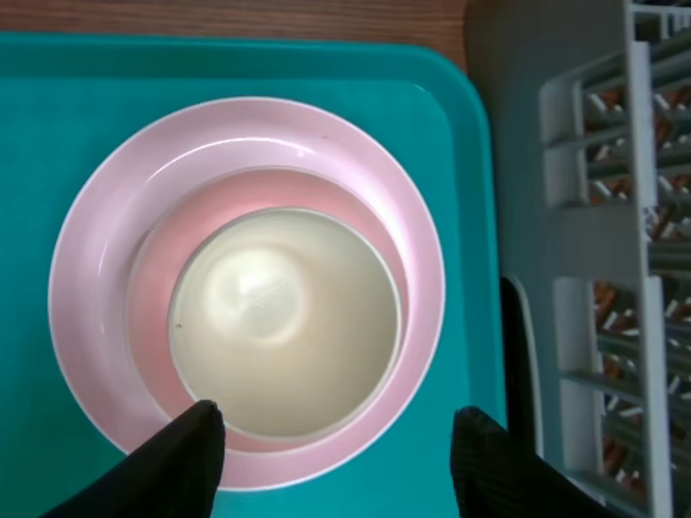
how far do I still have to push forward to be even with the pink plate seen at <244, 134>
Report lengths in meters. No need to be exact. 0.16 m along the approach axis.
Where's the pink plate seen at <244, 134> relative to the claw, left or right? I'd say left.
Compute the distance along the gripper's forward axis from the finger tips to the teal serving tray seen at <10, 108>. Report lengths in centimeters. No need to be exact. 14 cm from the fingertips.
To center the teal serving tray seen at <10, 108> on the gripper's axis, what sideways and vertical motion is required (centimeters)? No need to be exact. In the end effector's frame, pointing the fingers straight at the teal serving tray seen at <10, 108> calls for a shift of 15 cm left and 4 cm up.
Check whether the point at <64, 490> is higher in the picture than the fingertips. No.
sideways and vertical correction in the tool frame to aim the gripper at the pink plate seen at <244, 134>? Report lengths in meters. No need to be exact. Aligning the claw with the pink plate seen at <244, 134> in gripper coordinates takes 0.05 m left and 0.03 m up.
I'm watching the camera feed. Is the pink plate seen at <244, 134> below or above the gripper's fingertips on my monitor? In the picture, the pink plate seen at <244, 134> is above the gripper's fingertips.
